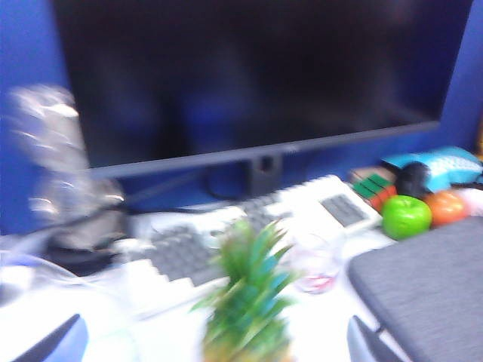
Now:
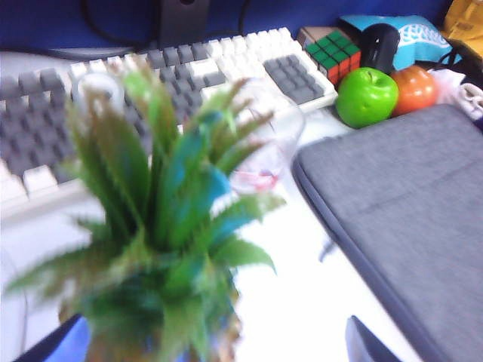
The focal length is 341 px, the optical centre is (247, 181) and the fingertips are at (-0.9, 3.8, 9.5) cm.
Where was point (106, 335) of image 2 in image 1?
[220, 336]
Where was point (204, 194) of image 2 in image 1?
[265, 264]
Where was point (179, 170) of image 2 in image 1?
[255, 254]
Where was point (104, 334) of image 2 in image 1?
[219, 335]
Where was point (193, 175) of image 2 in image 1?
[261, 256]
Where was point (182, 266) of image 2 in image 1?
[259, 298]
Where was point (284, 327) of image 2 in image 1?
out of view
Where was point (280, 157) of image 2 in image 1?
[333, 264]
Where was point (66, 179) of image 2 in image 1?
[199, 284]
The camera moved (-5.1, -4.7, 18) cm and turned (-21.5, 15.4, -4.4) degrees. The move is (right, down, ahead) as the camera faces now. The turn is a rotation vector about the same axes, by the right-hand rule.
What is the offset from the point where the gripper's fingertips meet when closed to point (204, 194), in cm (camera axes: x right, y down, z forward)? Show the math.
In image 1: (265, 264)
Lens distortion: small
With the camera's turn undone = (265, 264) rotated by (21.5, -15.4, 4.4) degrees = (170, 131)
Parallax in y = 131 - 194 = -63 px
Pixels from centre = 131 - 181 = -50 px
Depth = (focal length × move down - pixels from centre × move ahead) / parallax = (341 × (-4.7) - (-50) × 18) / (-63) = (-1602.7 - (-900)) / (-63) = -702.7 / (-63) = 11.2 cm
Right of the camera = (x - centre x) × depth / focal length = (204 - 247) × 11.2 / 341 = -1.4 cm
Down from the camera = (y - centre y) × depth / focal length = (194 - 181) × 11.2 / 341 = 0.4 cm
From the fingertips = (right, down, depth) - fingertips = (-1.4, 0.4, 11.2) - (-0.9, 3.8, 9.5) = (-0.5, -3.4, 1.7) cm
Between the fingers? no
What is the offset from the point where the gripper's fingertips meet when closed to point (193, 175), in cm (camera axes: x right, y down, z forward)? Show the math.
In image 1: (261, 256)
Lens distortion: small
With the camera's turn undone = (261, 256) rotated by (21.5, -15.4, 4.4) degrees = (166, 123)
Parallax in y = 123 - 175 = -52 px
Pixels from centre = 123 - 181 = -58 px
Depth = (focal length × move down - pixels from centre × move ahead) / parallax = (341 × (-4.7) - (-58) × 18) / (-52) = (-1602.7 - (-1044)) / (-52) = -558.7 / (-52) = 10.7 cm
Right of the camera = (x - centre x) × depth / focal length = (193 - 247) × 10.7 / 341 = -1.7 cm
Down from the camera = (y - centre y) × depth / focal length = (175 - 181) × 10.7 / 341 = -0.2 cm
From the fingertips = (right, down, depth) - fingertips = (-1.7, -0.2, 10.7) - (-0.9, 3.8, 9.5) = (-0.8, -4.0, 1.2) cm
Between the fingers? no
